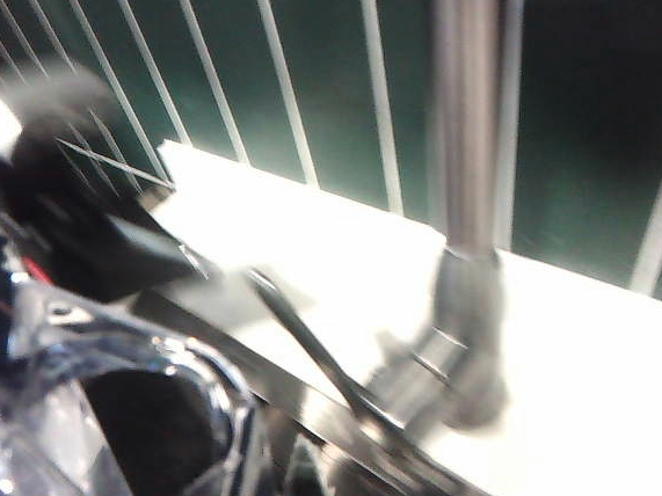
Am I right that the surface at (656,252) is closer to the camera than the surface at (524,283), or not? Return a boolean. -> true
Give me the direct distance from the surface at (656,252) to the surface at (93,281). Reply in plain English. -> roughly 29.3 cm
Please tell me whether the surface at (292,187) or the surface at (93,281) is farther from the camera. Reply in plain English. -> Farther: the surface at (292,187)
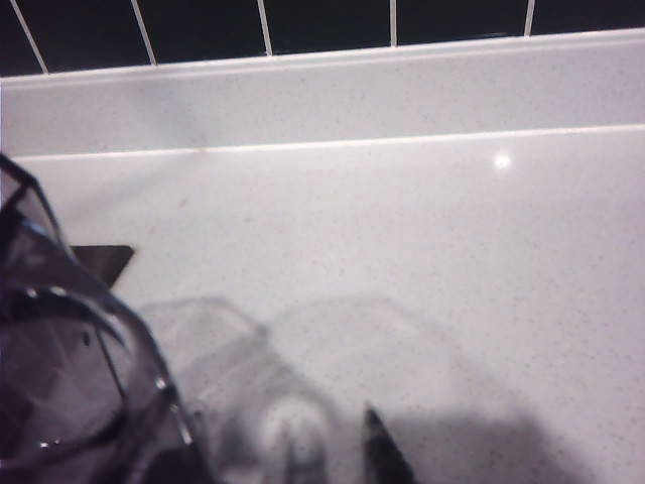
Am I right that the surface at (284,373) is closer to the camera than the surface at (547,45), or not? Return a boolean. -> true
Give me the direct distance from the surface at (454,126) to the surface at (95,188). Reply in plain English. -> roughly 23.2 cm
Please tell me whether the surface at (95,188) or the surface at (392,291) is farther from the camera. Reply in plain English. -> Farther: the surface at (95,188)
